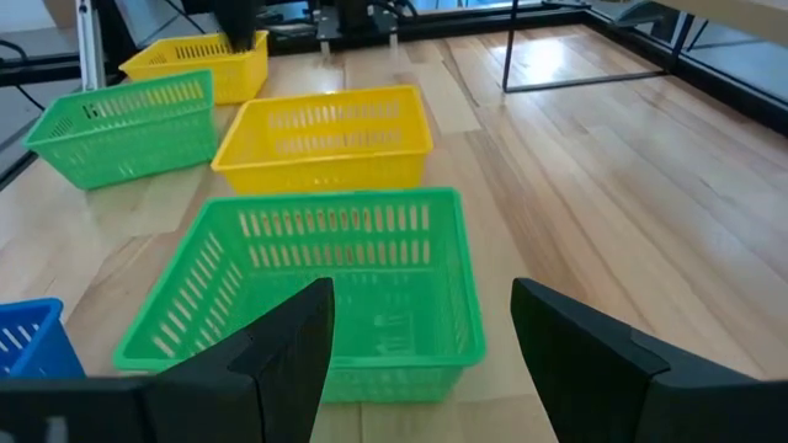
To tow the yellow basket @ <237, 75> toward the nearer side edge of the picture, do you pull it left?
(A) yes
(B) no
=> (A) yes
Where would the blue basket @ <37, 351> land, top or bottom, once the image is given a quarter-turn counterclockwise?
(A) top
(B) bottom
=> (B) bottom
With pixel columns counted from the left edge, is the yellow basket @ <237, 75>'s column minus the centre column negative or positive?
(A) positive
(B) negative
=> (B) negative
